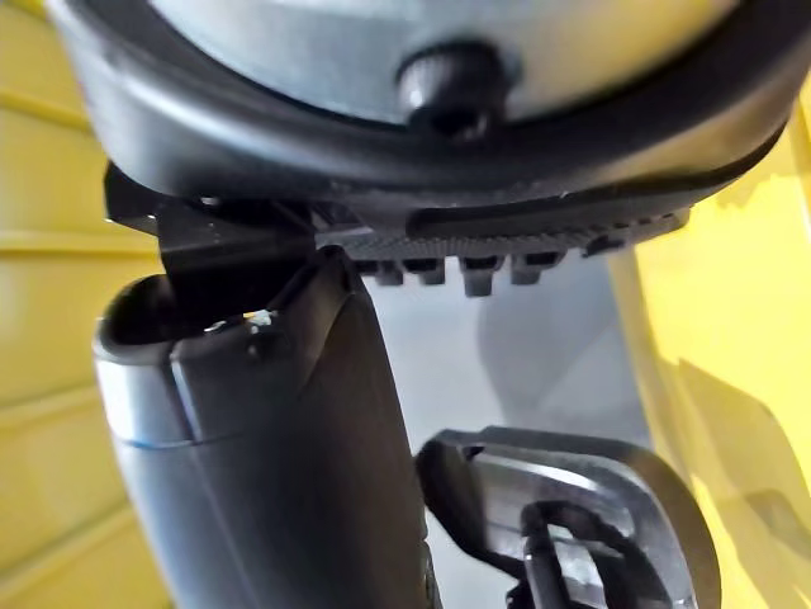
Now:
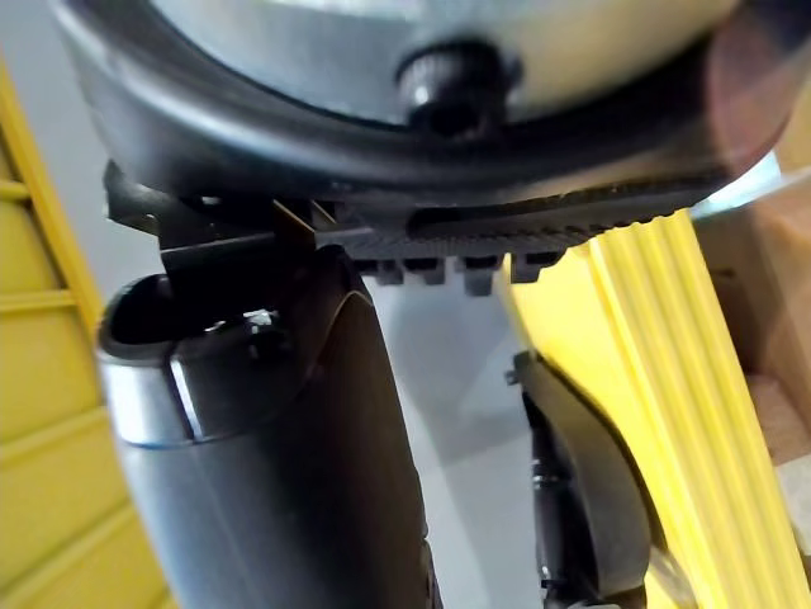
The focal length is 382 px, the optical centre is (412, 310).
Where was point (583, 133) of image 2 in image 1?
on the gripper
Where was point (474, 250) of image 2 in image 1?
on the gripper
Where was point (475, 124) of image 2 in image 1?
on the gripper
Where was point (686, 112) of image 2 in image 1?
on the gripper
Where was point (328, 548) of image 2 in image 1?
on the gripper
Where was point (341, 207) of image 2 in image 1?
on the gripper
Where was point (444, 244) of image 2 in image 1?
on the gripper
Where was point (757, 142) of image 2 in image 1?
on the gripper
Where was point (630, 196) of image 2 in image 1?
on the gripper
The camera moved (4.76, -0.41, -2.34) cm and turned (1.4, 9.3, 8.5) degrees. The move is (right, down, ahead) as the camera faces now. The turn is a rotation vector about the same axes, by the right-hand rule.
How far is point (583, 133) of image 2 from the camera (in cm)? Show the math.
In image 1: it moves with the camera, so can't triangulate
Depth by eye ≈ 5.6 cm
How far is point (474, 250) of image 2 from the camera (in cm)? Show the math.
In image 1: it moves with the camera, so can't triangulate
Depth by eye ≈ 9.4 cm
